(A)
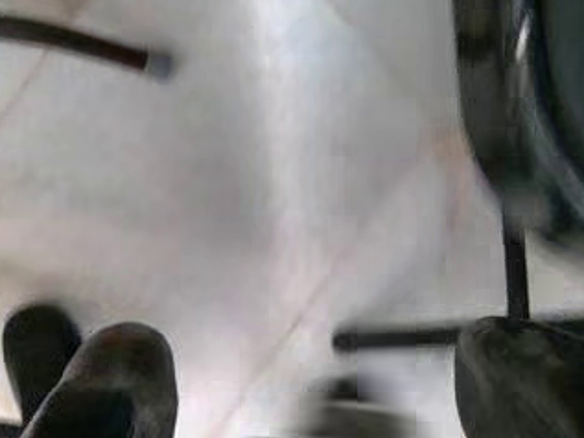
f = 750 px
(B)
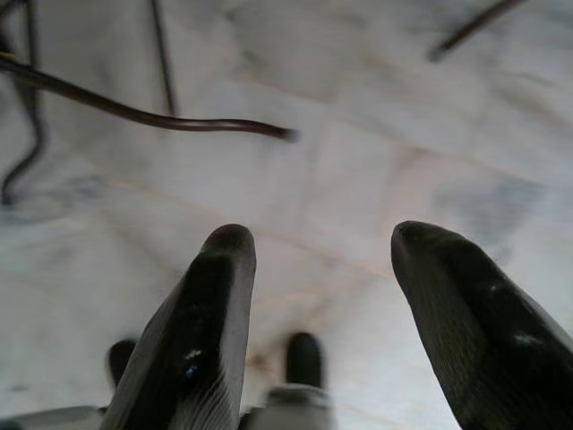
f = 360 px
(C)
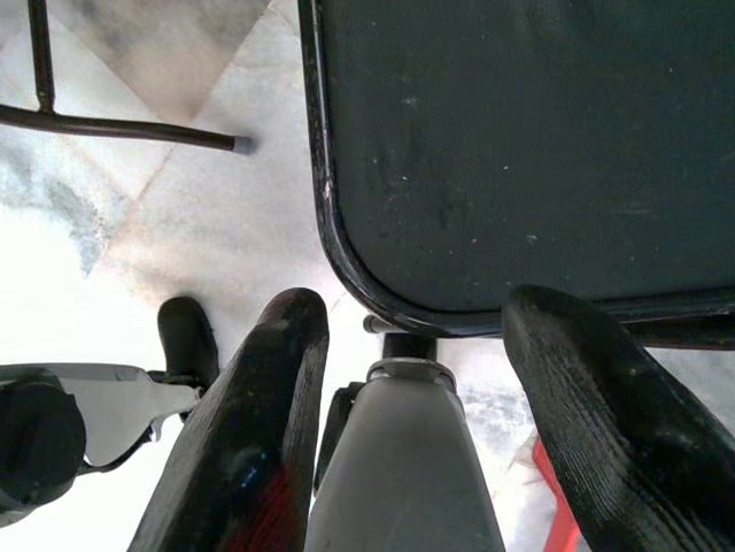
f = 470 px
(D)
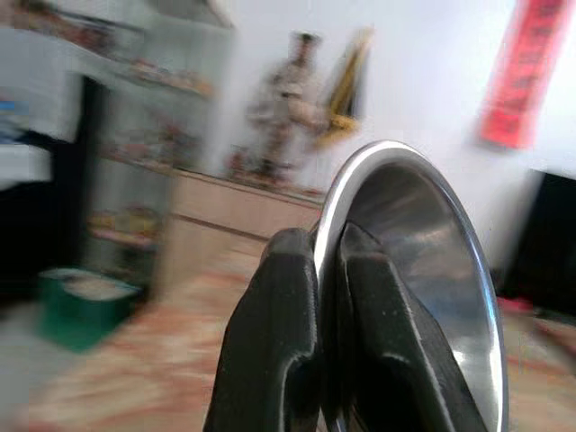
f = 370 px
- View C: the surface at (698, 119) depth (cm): 21.6
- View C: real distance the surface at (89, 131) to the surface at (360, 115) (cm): 47.2
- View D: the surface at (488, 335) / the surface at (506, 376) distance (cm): 1.9
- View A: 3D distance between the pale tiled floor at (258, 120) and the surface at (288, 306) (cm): 16.6
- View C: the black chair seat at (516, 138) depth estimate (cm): 22.1
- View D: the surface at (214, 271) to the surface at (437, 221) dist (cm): 74.8
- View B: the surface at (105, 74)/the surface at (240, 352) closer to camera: surface at (240, 352)
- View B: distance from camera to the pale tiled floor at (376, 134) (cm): 75.6
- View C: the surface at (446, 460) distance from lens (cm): 19.6
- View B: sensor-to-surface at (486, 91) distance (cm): 76.4
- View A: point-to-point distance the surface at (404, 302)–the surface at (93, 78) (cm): 33.9
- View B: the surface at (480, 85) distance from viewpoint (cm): 76.7
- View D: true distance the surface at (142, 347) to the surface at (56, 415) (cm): 14.5
